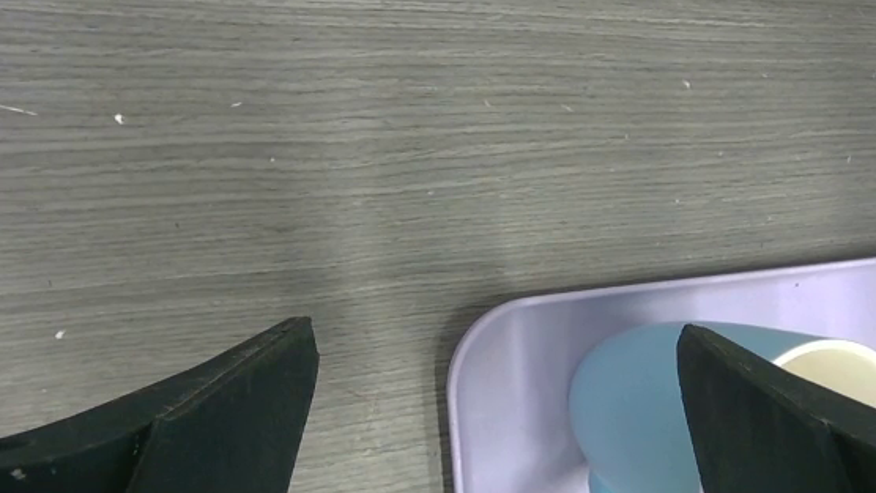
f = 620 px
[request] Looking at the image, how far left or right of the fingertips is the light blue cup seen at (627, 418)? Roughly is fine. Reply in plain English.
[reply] 4 cm to the right to line up with the light blue cup seen at (627, 418).
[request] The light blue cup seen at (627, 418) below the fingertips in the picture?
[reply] Yes.
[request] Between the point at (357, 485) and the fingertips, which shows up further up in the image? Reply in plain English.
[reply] In the image, the fingertips appear further up.
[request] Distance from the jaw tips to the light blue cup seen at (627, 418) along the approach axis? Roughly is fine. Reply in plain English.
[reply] Approximately 1 cm.
